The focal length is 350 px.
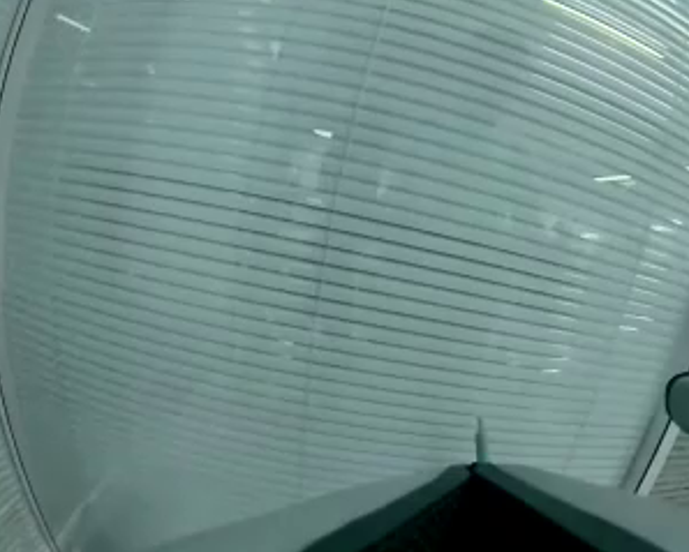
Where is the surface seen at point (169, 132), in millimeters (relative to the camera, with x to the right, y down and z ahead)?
(-254, -199, 490)

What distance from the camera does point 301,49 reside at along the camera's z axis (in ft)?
1.47

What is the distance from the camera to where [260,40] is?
0.46m

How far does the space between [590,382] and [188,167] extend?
697 mm

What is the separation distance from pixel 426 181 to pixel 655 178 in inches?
14.72

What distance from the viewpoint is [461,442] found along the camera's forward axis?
49.7 cm

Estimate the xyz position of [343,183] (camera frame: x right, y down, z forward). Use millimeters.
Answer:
(-4, -122, 467)

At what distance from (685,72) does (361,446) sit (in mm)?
831

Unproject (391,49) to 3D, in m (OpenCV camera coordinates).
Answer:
(0.046, -0.306, 0.431)

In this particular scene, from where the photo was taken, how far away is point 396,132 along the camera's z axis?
44.7cm

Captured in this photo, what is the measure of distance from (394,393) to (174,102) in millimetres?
524

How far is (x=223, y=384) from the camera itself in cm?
53.3

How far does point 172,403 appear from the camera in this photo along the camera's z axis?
1.811 ft

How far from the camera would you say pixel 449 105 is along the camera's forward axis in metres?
0.43

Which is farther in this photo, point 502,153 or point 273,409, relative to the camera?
point 273,409

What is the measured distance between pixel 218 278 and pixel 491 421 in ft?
1.52

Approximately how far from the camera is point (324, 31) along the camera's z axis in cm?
44.0

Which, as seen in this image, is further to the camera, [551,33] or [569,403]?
[569,403]

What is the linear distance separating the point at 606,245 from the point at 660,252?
0.11m

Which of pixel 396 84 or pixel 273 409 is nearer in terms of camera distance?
pixel 396 84

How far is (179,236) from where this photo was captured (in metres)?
0.51
